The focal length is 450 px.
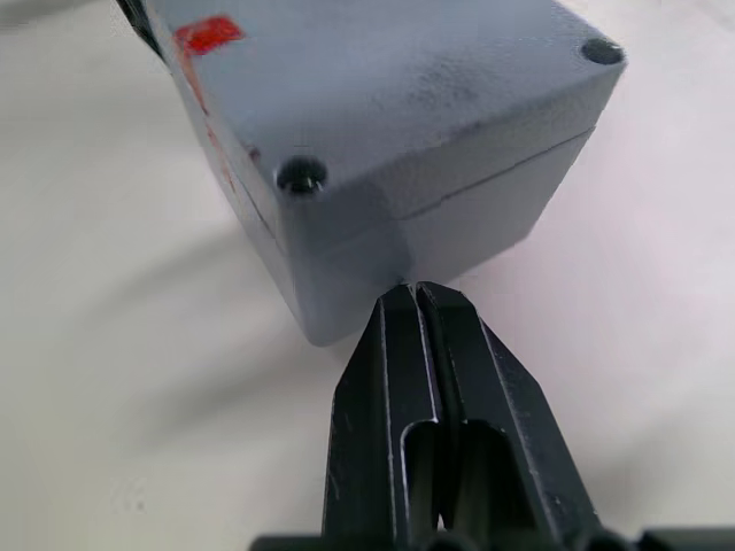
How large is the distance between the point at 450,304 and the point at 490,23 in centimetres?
5.1

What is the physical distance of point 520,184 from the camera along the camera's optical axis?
0.300 feet

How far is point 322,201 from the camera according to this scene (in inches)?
2.49

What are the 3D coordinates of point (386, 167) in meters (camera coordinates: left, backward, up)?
(-0.003, -0.064, 0.015)

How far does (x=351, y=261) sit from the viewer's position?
0.081 metres

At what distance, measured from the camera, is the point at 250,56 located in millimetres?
76

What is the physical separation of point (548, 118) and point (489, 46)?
0.016m

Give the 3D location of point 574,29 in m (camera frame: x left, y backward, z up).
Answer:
(-0.036, -0.077, 0.042)

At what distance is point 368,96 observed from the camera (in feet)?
0.234

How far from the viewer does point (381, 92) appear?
0.236ft

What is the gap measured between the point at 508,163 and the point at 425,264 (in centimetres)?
2.8

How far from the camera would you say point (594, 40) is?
2.95 inches

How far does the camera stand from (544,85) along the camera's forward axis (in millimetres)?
71

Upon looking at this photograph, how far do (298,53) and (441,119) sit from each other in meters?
0.028

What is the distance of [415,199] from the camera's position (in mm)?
75

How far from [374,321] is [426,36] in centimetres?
5.1

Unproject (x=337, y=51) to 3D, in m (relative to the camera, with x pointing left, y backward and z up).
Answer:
(0.005, -0.077, 0.038)
